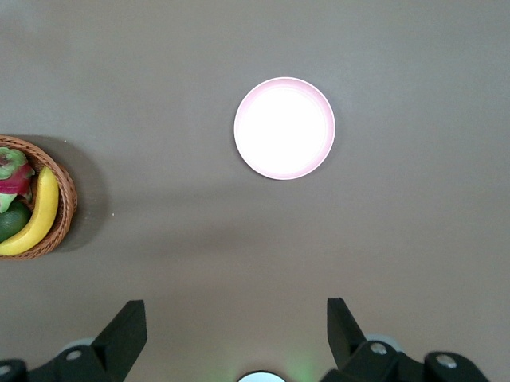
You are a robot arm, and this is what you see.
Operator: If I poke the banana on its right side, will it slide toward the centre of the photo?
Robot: no
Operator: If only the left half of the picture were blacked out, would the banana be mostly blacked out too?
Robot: yes
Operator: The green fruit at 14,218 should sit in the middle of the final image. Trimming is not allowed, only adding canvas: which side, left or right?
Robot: left
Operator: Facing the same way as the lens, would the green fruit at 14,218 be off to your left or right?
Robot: left
